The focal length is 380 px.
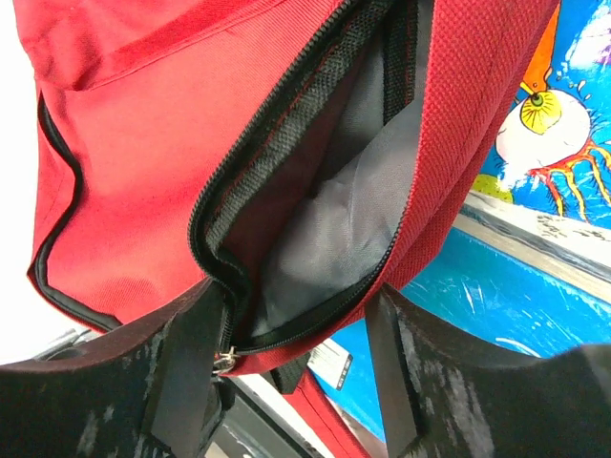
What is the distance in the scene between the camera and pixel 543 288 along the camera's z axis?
138 millimetres

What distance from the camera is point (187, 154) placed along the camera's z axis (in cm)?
22.1

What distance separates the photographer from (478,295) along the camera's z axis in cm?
15.5

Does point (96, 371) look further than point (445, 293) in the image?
No

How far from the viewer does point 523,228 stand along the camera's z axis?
15.2 centimetres

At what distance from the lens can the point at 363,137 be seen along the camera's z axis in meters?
0.14

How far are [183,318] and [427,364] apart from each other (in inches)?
2.42

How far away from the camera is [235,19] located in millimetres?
186

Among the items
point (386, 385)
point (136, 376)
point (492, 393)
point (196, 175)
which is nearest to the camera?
point (492, 393)

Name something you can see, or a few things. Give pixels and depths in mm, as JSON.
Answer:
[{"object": "zip", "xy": [277, 124], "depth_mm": 104}]

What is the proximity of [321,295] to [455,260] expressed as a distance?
0.202ft

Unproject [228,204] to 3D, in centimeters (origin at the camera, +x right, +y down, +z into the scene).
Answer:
(-2.4, -0.8, 11.1)

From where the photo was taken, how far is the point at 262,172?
0.354 feet

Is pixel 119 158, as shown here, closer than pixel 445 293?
No

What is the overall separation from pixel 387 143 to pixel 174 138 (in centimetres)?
14.6

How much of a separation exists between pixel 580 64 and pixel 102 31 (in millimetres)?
253

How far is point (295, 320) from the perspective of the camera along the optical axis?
140 millimetres

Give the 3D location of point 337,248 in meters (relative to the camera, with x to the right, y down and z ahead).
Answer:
(0.010, 0.006, 0.133)
